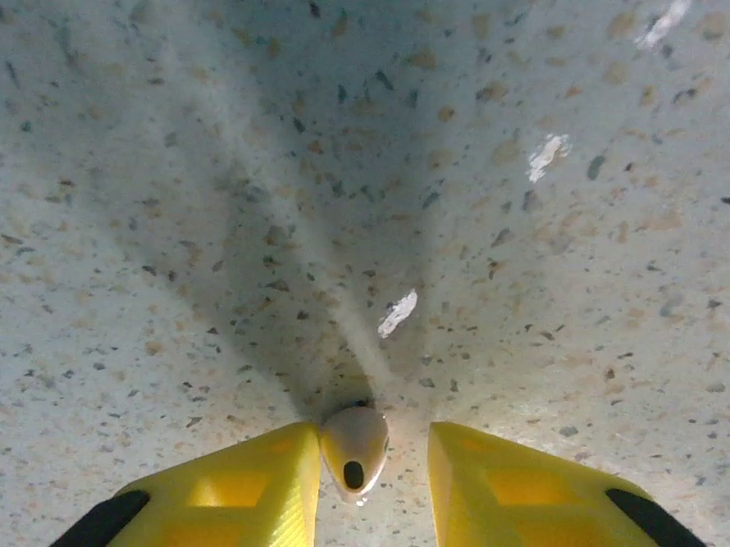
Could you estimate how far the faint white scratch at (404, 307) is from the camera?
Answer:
3.0 in
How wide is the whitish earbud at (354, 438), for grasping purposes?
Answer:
0.5 in
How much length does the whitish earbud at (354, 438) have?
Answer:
0.7 in
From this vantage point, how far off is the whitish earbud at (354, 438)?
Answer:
3.3 in
